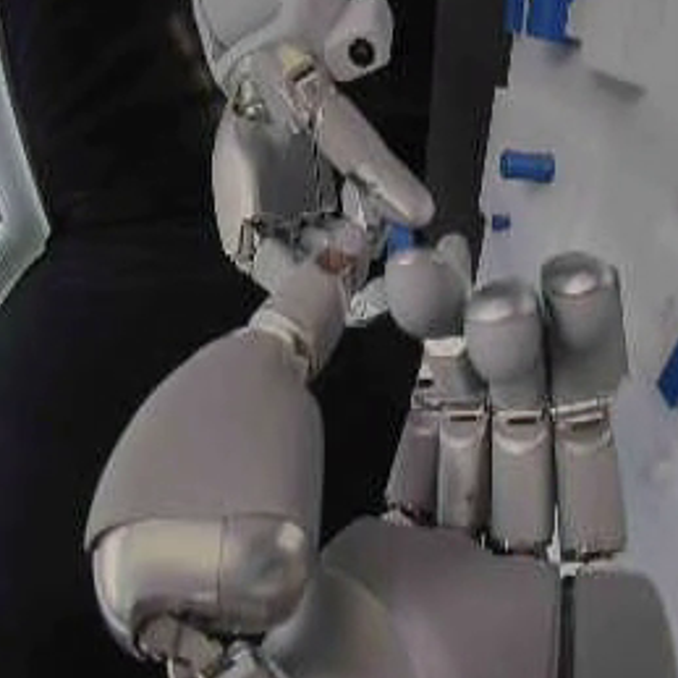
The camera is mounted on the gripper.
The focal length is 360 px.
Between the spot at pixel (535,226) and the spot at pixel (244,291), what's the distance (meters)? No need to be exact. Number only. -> 1.00
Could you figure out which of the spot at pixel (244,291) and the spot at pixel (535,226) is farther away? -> spot at pixel (244,291)
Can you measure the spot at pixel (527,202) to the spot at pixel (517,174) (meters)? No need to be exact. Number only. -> 0.06
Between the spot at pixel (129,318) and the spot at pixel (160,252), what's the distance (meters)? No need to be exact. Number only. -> 0.29
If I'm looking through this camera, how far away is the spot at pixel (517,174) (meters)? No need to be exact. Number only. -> 0.21
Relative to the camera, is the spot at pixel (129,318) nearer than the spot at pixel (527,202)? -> No
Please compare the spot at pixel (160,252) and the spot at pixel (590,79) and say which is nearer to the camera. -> spot at pixel (590,79)
